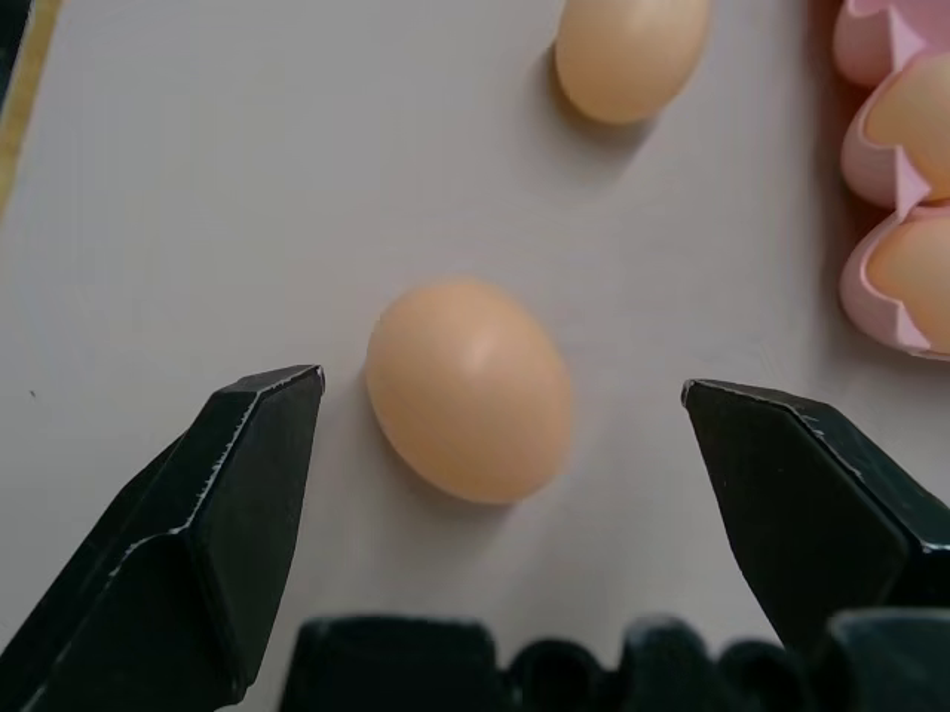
how far away is the egg at (x=466, y=374) from the camera in this shot
1: 99 millimeters
2: 177 millimeters
1
Judging by the image, how wide do you think the egg at (x=466, y=374) is?
1: 35 millimeters
2: 72 millimeters
1
